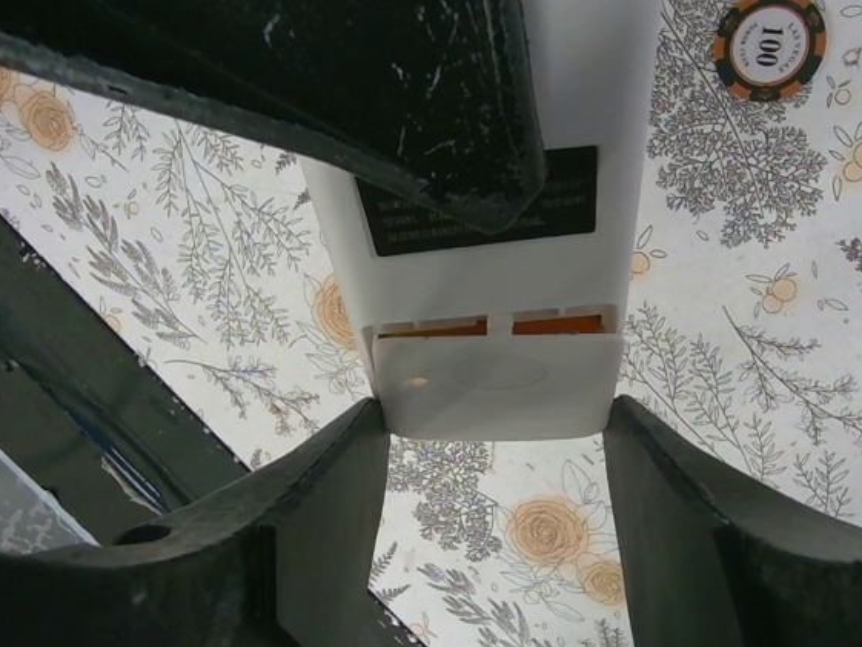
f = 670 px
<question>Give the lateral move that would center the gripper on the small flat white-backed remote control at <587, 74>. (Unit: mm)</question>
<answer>13 millimetres right.</answer>
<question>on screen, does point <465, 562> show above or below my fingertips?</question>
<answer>Below.</answer>
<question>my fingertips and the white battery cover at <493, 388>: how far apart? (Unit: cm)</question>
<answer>1.6 centimetres.</answer>
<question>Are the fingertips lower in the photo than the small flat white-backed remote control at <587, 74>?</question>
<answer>Yes.</answer>
